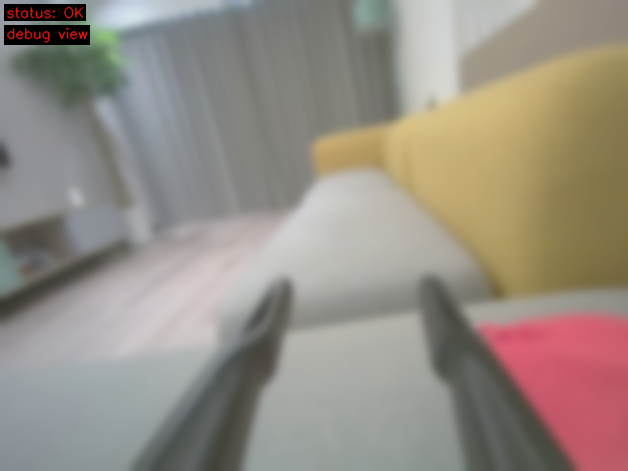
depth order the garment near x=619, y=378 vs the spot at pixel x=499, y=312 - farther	spot at pixel x=499, y=312
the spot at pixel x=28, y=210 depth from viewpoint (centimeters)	252
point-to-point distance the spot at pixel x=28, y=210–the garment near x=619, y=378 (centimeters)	326
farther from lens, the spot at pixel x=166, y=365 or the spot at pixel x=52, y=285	spot at pixel x=52, y=285
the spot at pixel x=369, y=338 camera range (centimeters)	37
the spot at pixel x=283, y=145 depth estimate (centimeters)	368
